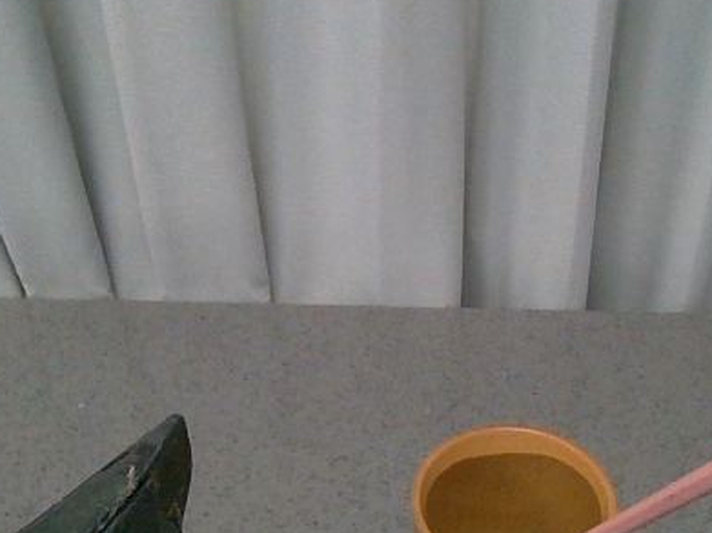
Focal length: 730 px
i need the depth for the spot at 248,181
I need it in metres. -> 0.602 m.
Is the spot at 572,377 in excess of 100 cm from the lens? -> No.
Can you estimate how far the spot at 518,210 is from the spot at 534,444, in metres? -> 0.323 m.
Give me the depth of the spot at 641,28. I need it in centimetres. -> 54.1 cm.
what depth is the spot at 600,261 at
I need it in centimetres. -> 64.2 cm.
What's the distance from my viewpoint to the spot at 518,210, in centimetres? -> 60.6 cm.
